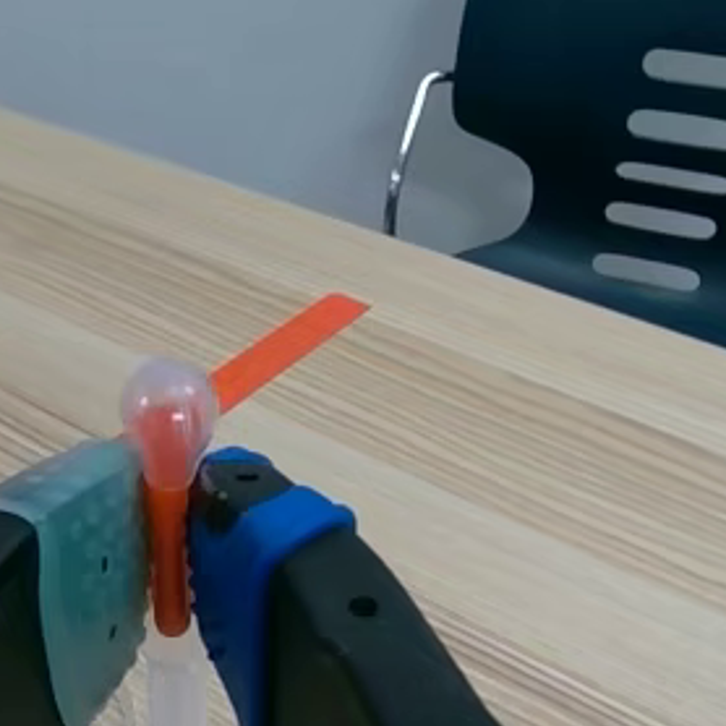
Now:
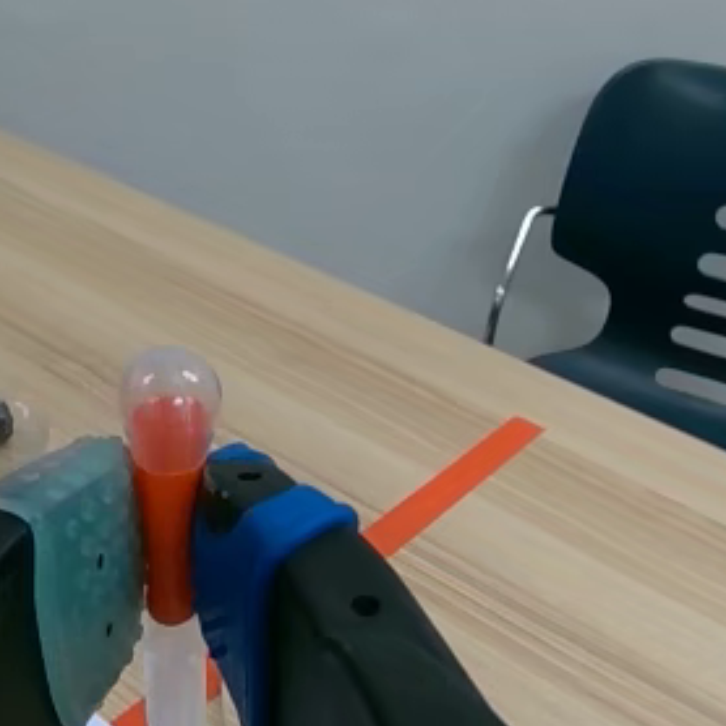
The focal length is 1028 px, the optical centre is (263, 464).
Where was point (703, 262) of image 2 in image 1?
[634, 121]
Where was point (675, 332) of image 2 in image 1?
[610, 210]
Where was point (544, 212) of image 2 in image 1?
[441, 79]
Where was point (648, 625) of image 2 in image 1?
[489, 573]
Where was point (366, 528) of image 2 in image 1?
hidden
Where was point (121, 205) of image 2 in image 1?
out of view
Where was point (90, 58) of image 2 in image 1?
out of view
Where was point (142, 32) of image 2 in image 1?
out of view
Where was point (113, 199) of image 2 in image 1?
out of view
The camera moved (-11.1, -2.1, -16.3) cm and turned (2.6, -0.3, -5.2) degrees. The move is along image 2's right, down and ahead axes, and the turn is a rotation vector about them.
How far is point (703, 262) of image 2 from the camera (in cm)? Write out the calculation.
Match in image 1: (634, 121)
Lens distortion: small
Corrected for the turn = (634, 121) rotated by (-2.6, 0.3, 5.2) degrees = (662, 206)
Shift in y = 206 − 262 = -56 px
Pixels from centre = 206 − 464 = -258 px
Depth = (focal length × move down − pixels from centre × move ahead) / shift = (1028 × (-2.1) − (-258) × (-16.3)) / (-56) = (-2158.8 − 4205.4) / (-56) = -6364.2 / (-56) = 113.6 cm
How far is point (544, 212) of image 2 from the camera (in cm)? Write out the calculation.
Match in image 1: (441, 79)
Lens distortion: small
Corrected for the turn = (441, 79) rotated by (-2.6, 0.3, 5.2) degrees = (475, 148)
Shift in x = 475 − 544 = -69 px
Pixels from centre = 475 − 263 = 212 px
Depth = (focal length × move right − pixels from centre × move ahead) / shift = (1028 × (-11.1) − 212 × (-16.3)) / (-69) = (-11410.8 − (-3455.6)) / (-69) = -7955.2 / (-69) = 115.3 cm
